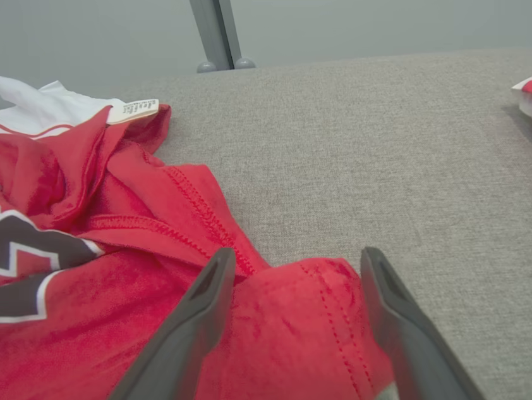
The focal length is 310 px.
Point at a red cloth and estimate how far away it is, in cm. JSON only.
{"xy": [12, 355], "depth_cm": 11.6}
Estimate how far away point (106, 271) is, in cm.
12.9
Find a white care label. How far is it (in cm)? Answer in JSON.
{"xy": [136, 109], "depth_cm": 19.5}
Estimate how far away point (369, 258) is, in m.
0.095
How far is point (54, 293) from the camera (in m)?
0.121
